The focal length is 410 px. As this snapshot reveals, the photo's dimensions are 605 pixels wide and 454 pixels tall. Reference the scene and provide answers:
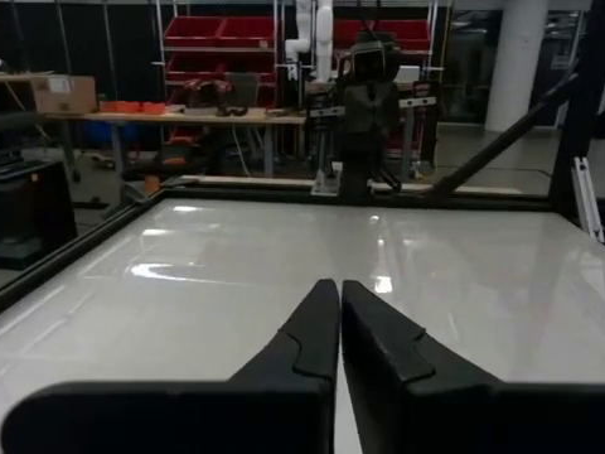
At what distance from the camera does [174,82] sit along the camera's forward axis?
3655mm

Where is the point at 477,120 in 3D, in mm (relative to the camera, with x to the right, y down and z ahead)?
(1994, -1216, 4624)

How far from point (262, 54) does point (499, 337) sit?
356.8 cm

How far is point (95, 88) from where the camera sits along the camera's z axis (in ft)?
9.935

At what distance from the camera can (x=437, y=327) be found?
405mm

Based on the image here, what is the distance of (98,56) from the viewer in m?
3.991

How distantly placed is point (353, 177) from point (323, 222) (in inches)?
4.62

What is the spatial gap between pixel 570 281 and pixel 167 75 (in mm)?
3775

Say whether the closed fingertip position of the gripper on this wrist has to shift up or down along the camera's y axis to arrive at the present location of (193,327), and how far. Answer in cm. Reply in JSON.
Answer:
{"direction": "down", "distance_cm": 8.0}

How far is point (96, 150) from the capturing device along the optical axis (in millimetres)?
4339

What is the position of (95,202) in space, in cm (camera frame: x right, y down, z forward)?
(-173.0, -20.4, 342.1)

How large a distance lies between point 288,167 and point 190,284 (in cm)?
296.4

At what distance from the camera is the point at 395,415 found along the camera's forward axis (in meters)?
0.063

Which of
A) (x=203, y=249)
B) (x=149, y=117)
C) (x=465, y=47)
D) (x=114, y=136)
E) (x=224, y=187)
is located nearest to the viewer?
(x=203, y=249)

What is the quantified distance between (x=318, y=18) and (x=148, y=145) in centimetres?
183.6

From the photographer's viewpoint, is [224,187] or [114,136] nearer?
[224,187]

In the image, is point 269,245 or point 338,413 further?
point 269,245

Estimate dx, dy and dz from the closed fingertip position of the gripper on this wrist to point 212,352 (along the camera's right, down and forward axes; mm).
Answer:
(-94, 94, 263)

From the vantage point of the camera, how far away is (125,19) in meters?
3.877

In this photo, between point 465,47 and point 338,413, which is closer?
point 338,413

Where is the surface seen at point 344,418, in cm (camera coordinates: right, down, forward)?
(3.1, 14.1, 29.9)

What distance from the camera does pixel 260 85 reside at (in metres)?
3.497

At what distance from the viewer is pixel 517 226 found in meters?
0.662

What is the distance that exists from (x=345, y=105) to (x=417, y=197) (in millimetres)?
268

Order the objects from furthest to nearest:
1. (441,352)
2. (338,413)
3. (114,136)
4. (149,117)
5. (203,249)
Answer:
(114,136) → (149,117) → (203,249) → (338,413) → (441,352)

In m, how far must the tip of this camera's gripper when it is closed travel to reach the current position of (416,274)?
0.423

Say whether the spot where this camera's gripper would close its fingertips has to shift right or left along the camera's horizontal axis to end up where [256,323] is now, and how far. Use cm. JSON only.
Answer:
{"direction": "left", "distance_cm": 5.9}
